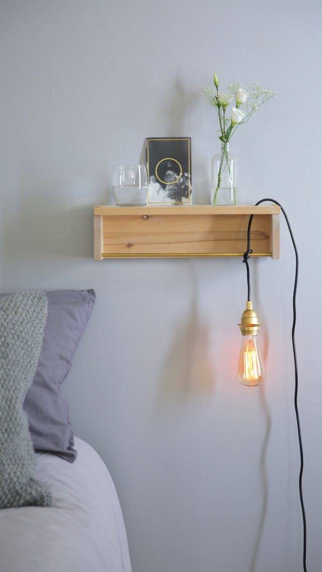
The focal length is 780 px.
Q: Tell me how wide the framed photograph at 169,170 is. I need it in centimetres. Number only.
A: 9.5
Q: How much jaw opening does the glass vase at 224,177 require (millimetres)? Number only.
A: 55
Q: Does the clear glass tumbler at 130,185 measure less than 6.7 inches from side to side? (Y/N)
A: Y
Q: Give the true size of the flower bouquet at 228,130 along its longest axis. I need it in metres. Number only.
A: 0.266
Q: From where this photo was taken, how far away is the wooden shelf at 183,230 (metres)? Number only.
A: 1.718
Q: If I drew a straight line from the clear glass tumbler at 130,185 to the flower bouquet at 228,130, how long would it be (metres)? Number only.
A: 0.246
